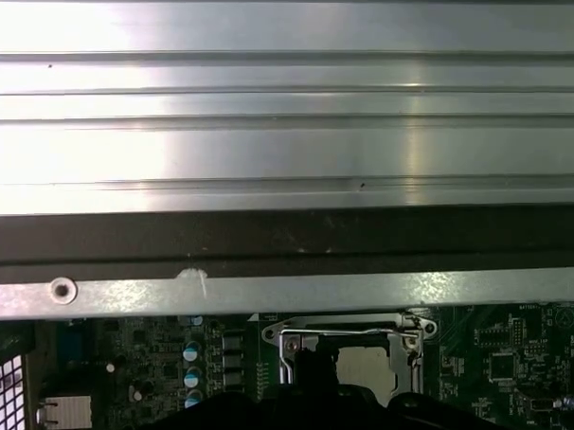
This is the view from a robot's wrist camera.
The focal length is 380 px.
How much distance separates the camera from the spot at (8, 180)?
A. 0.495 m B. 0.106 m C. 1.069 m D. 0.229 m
D
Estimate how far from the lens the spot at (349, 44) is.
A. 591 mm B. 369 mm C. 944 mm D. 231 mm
D
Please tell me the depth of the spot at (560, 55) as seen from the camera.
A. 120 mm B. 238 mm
B
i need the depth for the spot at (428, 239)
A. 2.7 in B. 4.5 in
A
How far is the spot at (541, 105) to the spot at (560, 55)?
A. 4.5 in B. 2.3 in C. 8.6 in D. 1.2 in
D
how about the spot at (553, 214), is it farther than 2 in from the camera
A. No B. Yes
B
